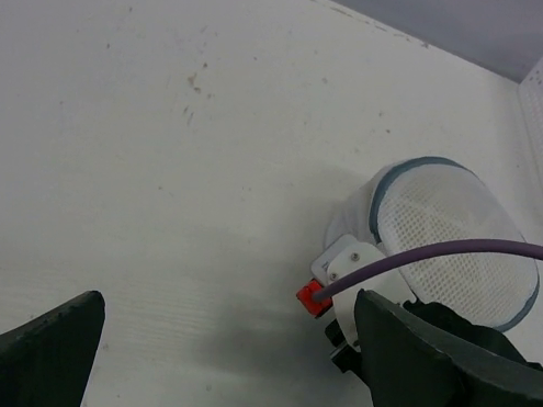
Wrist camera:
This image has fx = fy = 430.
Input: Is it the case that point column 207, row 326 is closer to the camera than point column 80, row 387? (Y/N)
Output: N
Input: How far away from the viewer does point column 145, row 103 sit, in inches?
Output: 17.6 inches
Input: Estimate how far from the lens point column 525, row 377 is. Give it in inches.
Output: 3.1 inches
